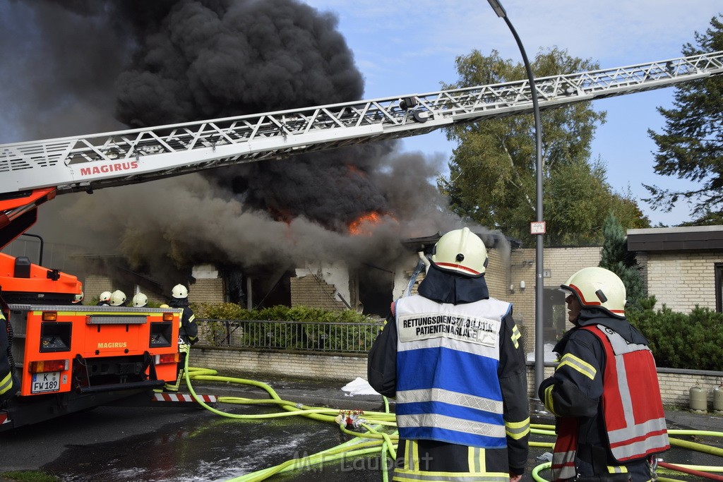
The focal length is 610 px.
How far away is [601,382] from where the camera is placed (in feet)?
9.32

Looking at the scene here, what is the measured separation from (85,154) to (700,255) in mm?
11501

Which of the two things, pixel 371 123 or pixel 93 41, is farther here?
pixel 93 41

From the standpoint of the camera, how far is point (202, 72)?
16516mm

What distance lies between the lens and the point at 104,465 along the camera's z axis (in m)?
5.65

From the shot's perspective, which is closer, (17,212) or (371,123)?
(17,212)

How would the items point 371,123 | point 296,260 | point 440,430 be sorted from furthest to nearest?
point 296,260 > point 371,123 > point 440,430

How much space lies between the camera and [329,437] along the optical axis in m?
6.79

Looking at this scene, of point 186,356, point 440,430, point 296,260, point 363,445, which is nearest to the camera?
point 440,430

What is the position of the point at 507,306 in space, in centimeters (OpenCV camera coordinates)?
(64, 29, 268)

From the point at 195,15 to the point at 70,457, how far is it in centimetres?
1420

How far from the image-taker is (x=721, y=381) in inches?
325

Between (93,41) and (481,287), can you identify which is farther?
(93,41)

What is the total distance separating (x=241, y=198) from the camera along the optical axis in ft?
56.6

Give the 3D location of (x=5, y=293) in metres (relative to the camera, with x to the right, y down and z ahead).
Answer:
(-3.96, 0.59, 6.78)

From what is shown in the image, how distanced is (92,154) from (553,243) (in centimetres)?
2257

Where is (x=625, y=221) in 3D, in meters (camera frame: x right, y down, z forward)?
(12.03, -0.87, 27.75)

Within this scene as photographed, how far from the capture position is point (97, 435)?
6.88 metres

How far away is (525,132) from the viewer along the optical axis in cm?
2775

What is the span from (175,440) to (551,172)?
24.6 m

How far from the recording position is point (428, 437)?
260cm

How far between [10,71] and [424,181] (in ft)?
42.1

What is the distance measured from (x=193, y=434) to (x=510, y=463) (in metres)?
5.21
